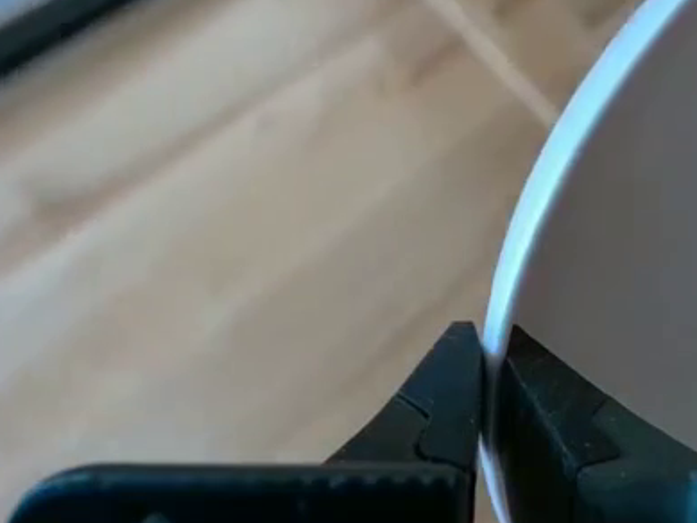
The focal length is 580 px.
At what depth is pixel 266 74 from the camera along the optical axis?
348 mm

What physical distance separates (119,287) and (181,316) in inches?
1.41

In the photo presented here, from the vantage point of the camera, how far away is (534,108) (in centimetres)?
33.7

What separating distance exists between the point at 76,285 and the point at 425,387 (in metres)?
0.286

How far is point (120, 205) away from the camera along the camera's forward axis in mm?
331

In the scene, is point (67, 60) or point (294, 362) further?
point (67, 60)

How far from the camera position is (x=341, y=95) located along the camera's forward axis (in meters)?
0.344

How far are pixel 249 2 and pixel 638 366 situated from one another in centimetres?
32.8

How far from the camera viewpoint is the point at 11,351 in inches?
12.37

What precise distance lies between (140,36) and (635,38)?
1.095 ft

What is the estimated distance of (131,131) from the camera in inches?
13.47

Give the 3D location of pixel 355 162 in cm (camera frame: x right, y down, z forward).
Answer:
(0.5, -5.7, 33.3)

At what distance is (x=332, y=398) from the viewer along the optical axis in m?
0.301

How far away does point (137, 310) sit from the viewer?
0.317m

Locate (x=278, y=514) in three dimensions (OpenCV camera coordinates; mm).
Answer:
(-4, 16, 37)

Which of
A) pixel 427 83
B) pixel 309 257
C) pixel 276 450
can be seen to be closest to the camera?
pixel 276 450

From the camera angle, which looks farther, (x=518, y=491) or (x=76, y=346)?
(x=76, y=346)

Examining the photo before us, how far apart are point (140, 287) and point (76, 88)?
123 millimetres

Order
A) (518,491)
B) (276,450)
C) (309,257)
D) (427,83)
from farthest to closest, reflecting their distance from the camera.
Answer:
1. (427,83)
2. (309,257)
3. (276,450)
4. (518,491)

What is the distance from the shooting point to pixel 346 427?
297 millimetres

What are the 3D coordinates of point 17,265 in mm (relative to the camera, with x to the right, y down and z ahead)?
(-168, 2, 325)

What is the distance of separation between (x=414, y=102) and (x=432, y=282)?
4.29 inches

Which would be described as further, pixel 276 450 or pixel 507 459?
pixel 276 450
